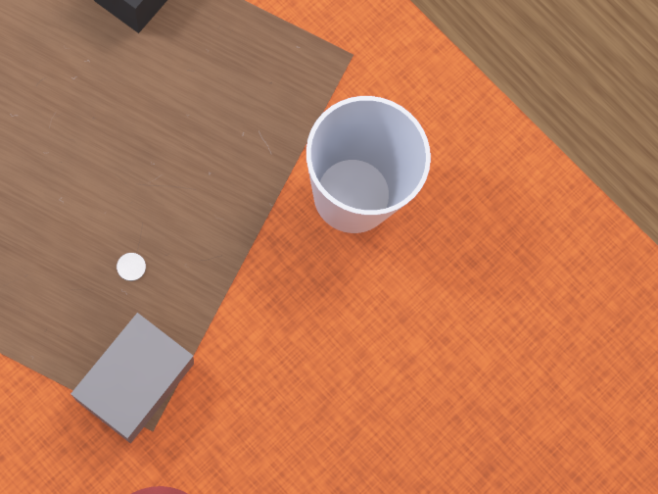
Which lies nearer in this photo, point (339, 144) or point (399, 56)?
point (339, 144)

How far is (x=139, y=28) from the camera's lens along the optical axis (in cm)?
92.6

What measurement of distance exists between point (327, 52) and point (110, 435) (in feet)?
1.078

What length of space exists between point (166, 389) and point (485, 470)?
0.761 ft

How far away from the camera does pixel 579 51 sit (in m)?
1.942

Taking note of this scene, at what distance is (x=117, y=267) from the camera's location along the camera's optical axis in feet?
2.897

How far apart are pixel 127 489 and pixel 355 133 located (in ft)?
0.968

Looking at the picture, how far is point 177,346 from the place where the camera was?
33.02 inches

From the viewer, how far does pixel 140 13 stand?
906 mm

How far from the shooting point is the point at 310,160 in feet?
2.699

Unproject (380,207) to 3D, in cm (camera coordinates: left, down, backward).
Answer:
(-3.8, -2.9, -91.2)

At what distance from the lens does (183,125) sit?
0.917 meters

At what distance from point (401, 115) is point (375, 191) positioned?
0.090 metres

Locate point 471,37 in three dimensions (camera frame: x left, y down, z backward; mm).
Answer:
(-222, -326, -1931)

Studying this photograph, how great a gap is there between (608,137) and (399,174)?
3.593ft

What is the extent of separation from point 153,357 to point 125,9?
260mm

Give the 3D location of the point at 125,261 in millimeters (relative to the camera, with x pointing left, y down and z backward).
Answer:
(146, 10, -885)

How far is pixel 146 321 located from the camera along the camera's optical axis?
0.841 meters

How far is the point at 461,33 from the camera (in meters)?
1.931
